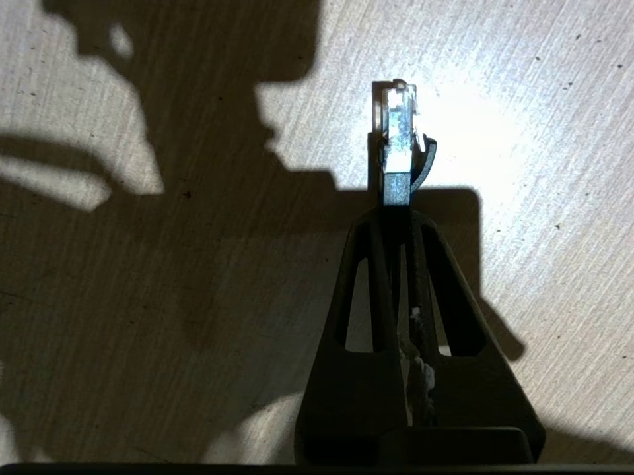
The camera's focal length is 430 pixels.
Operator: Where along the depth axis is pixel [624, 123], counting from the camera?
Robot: 4.5 inches
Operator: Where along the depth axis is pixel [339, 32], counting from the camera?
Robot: 4.4 inches
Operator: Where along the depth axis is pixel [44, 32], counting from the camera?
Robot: 4.7 inches
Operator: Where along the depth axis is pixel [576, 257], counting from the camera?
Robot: 5.1 inches
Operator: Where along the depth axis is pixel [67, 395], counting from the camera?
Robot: 6.2 inches
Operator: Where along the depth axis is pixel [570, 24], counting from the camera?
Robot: 4.1 inches
